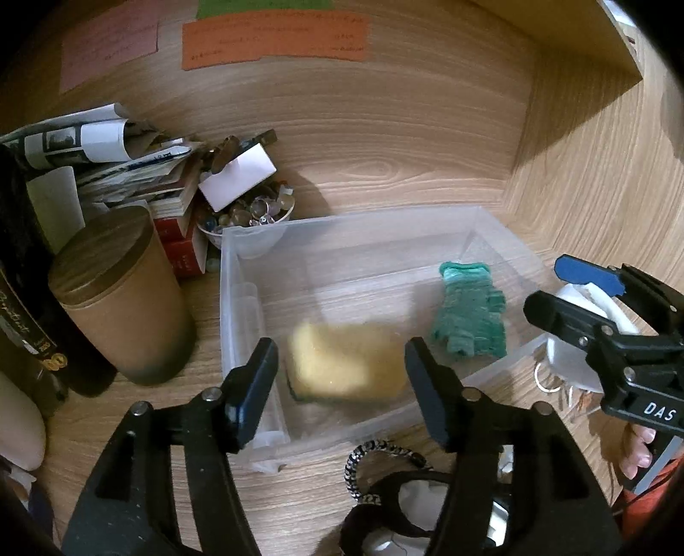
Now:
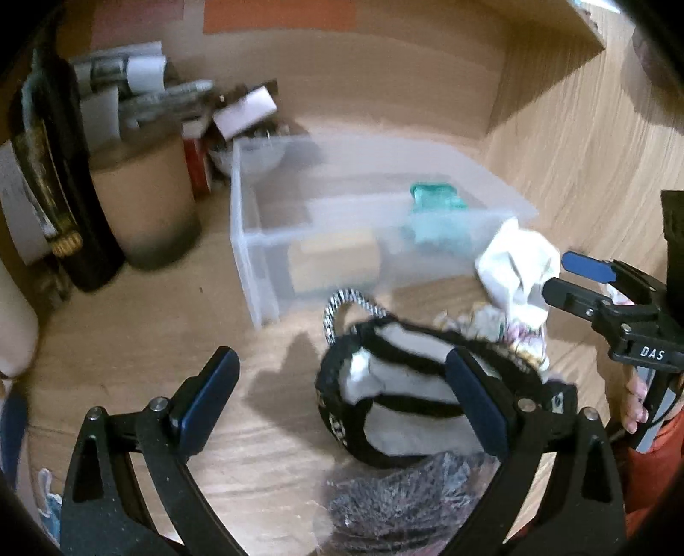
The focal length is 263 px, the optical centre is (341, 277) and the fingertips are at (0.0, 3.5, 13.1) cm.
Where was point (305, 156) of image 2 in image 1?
[312, 232]
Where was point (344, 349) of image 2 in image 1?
[368, 521]
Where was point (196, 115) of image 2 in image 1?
[176, 189]
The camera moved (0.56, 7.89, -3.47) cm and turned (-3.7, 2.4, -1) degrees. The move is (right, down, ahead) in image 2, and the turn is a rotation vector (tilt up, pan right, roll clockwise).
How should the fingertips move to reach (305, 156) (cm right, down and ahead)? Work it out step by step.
Match in image 1: (312, 232)
Lens distortion: too large to triangulate
Estimated depth ≈ 24.6 cm
Right of the camera ≈ -3.7 cm
Down from the camera ≈ -12.2 cm
From the fingertips = (right, down, depth) - fingertips = (-3.7, -12.2, 24.6) - (0.0, 3.5, 13.1) = (-3.7, -15.7, 11.5) cm
Between the fingers? no
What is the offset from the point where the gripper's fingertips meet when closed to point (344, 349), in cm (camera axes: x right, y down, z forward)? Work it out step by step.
Match in image 1: (368, 521)
Lens distortion: too large to triangulate
Estimated depth ≈ 12.8 cm
Right of the camera = (x - centre x) · depth / focal length = (344 - 341) · 12.8 / 263 = 0.1 cm
Down from the camera = (y - centre y) · depth / focal length = (349 - 277) · 12.8 / 263 = 3.5 cm
From the fingertips = (right, down, depth) - fingertips = (0.1, 3.5, 12.8) - (0.0, 3.5, 13.1) = (0.1, 0.0, -0.3) cm
Between the fingers? yes
